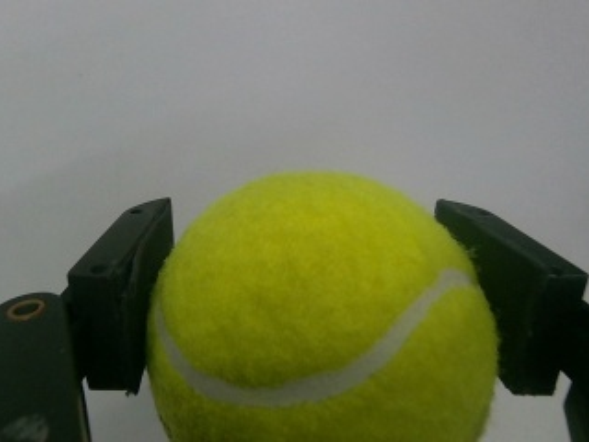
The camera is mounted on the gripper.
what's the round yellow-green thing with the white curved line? a tennis ball
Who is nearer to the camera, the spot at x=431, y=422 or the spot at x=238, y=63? The spot at x=431, y=422
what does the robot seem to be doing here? The gripper seems to be grasping or holding a tennis ball between its two fingers.
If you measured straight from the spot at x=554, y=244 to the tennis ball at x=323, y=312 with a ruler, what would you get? 21.4 cm
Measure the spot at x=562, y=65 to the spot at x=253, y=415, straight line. 30.2 cm
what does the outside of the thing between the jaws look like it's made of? It looks like it's covered in fuzzy felt.
